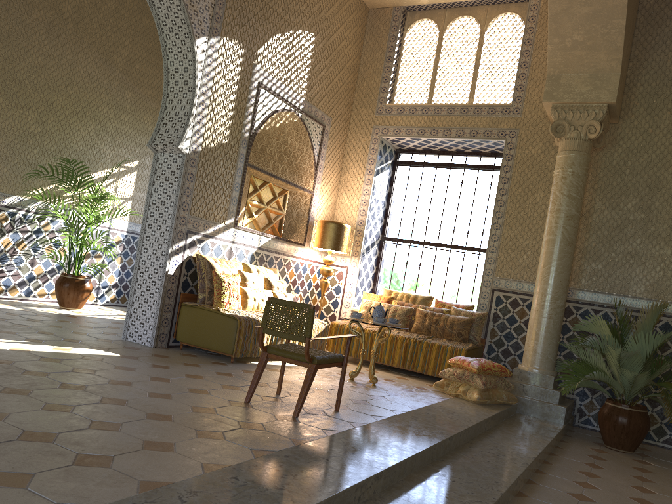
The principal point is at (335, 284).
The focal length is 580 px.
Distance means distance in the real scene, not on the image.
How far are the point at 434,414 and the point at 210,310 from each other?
3.82m

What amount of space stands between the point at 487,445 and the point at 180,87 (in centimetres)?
705

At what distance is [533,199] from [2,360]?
31.0 ft

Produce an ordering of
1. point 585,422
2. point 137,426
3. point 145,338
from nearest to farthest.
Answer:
point 137,426
point 145,338
point 585,422

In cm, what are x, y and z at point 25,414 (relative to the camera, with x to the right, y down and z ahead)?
(-250, 105, 469)

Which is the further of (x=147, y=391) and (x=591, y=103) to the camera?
(x=591, y=103)

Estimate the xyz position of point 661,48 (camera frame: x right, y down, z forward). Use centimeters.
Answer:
(596, -433, 1065)

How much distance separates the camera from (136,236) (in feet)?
49.3

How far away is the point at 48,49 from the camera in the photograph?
1224 cm

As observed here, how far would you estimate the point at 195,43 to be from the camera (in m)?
8.97

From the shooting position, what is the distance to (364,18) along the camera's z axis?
13465mm

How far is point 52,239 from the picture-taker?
1198 centimetres

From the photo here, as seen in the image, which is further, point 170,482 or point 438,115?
point 438,115

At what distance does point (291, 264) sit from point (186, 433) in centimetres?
759

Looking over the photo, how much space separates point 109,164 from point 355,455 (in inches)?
448

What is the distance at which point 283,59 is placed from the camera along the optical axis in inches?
434

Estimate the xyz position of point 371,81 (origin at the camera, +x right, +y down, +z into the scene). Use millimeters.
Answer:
(825, -4693, 13405)

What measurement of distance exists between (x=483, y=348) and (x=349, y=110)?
6.22m

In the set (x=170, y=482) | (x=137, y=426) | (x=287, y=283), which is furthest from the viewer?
(x=287, y=283)

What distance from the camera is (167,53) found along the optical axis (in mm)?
9287

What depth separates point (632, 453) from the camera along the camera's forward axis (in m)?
9.20

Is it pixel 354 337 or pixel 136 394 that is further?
pixel 354 337

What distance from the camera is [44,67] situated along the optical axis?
12230 mm
